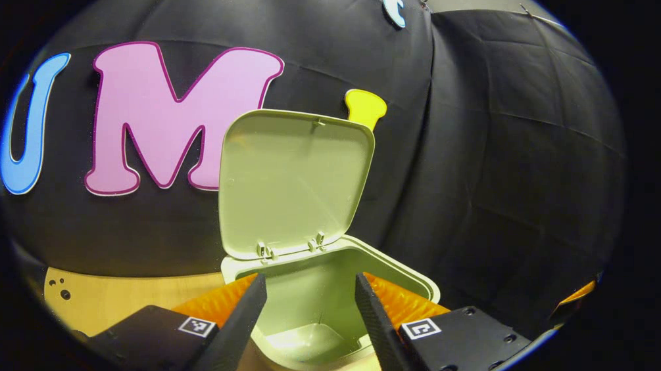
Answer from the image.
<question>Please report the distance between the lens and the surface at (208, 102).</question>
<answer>The surface at (208, 102) is at a depth of 27.5 cm.</answer>
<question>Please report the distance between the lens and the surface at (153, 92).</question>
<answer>The surface at (153, 92) is at a depth of 20.4 cm.</answer>
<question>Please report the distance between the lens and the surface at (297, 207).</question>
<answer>The surface at (297, 207) is at a depth of 23.6 cm.</answer>
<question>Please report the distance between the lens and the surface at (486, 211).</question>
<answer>The surface at (486, 211) is at a depth of 64.0 cm.</answer>
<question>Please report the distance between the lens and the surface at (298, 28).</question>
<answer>The surface at (298, 28) is at a depth of 31.3 cm.</answer>
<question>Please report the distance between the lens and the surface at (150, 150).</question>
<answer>The surface at (150, 150) is at a depth of 23.7 cm.</answer>
